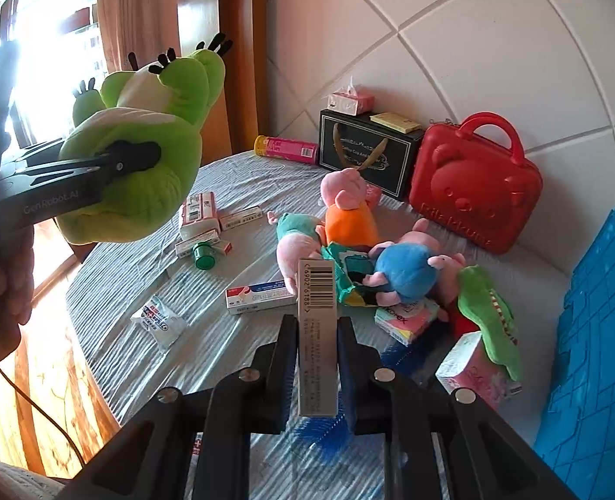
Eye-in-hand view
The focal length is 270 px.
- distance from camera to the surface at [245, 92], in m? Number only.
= 0.814
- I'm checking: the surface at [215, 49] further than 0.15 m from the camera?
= yep
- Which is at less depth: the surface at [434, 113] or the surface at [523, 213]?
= surface at [523, 213]
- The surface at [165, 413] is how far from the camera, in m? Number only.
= 0.056
